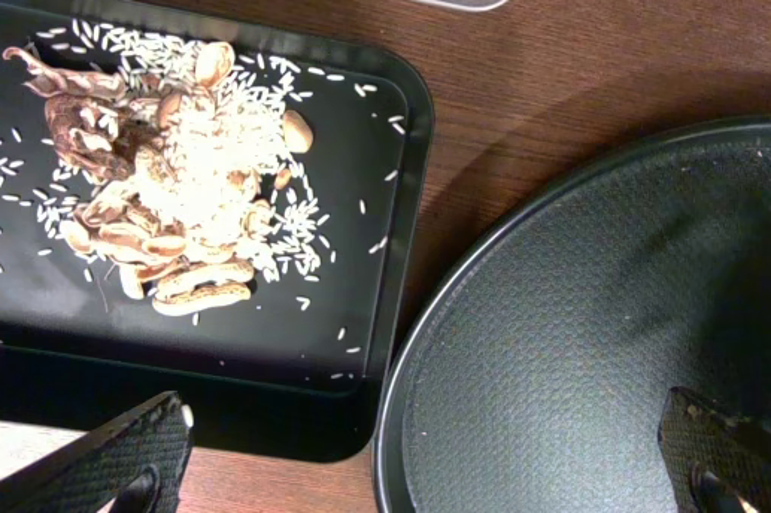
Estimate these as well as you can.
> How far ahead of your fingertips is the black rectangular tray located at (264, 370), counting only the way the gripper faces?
13.2 cm
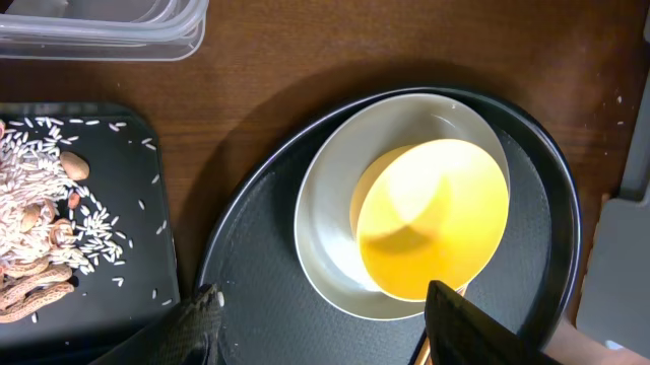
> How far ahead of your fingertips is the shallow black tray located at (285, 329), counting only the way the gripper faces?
12.6 cm
